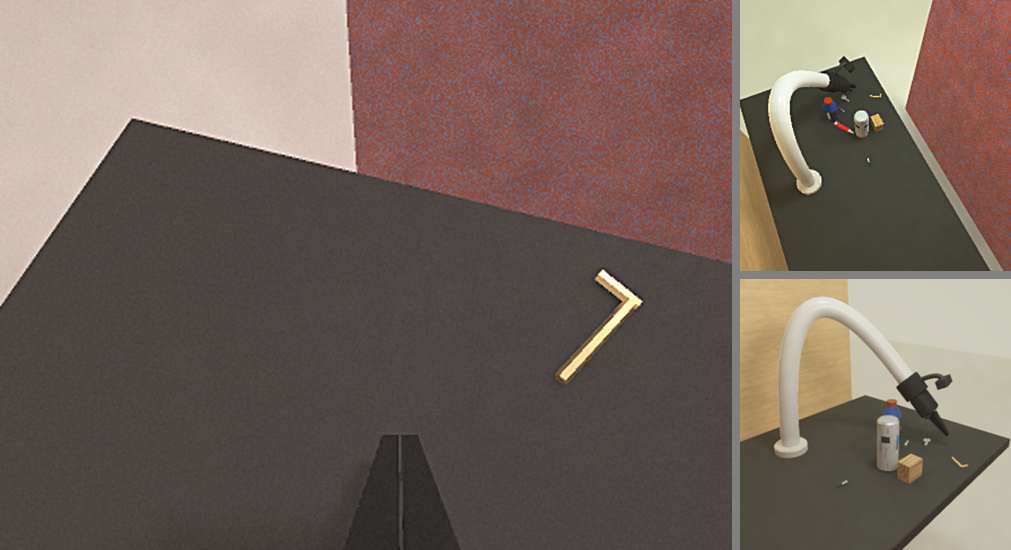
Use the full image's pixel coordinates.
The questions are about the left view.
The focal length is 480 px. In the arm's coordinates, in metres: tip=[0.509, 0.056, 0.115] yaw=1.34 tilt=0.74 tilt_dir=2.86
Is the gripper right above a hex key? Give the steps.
Hex key: at (601, 330)
Where the gripper would land, going straight down: (395, 461)
Offset right in the image ≈ 0.079 m
Offset up in the image ≈ 0.047 m
Image right, in the arm's axes = (cos(yaw), sin(yaw)) = (cos(1.34), sin(1.34)) = (0.229, 0.973)
Image up, in the arm's axes = (-sin(yaw), cos(yaw)) = (-0.973, 0.229)
Move = offset right * image right + offset up * image up = 0.079 * (0.229, 0.973) + 0.047 * (-0.973, 0.229) = (-0.028, 0.088) m
Goal = tip + move = (0.509, 0.056) + (-0.028, 0.088) = (0.481, 0.144) m
Length of the move = sqrt((-0.028)^2 + 0.088^2) = 0.092 m
Lined up (within 0.02 m)? 0.092 >= 0.02, so no
